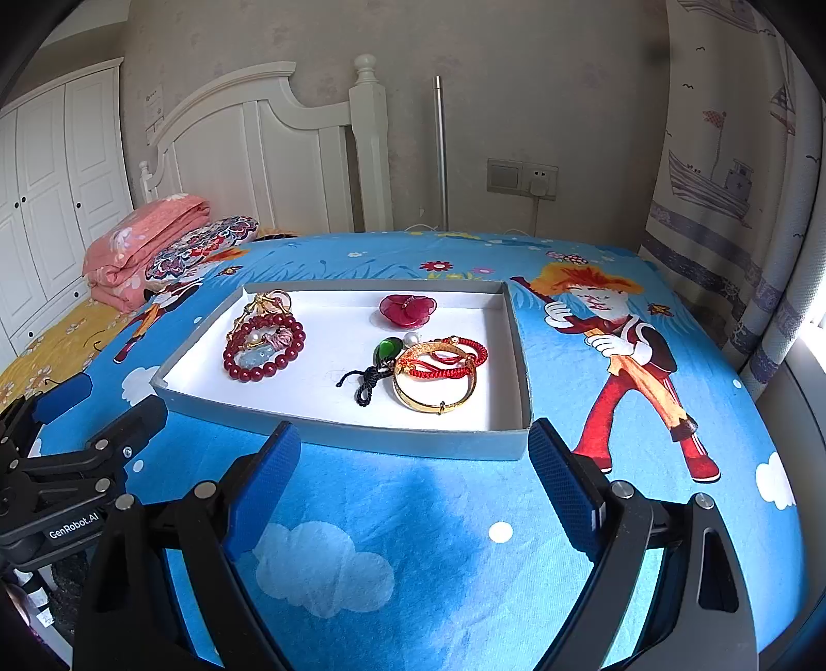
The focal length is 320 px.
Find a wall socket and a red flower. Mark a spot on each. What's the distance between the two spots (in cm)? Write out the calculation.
Wall socket: pixel (506, 175), depth ≈ 67.7 cm
Red flower: pixel (434, 266), depth ≈ 39.4 cm
Difference across the image ≈ 36.5 cm
Depth difference = 67.7 − 39.4 = 28.3 cm
Straight-line distance = √(difference across the image² + depth difference²) = √(36.5² + 28.3²) = 46.2 cm
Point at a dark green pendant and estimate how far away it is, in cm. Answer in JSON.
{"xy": [385, 352], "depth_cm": 24.8}
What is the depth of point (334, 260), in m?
0.432
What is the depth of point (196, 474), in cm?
16.8
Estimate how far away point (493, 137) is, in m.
0.631
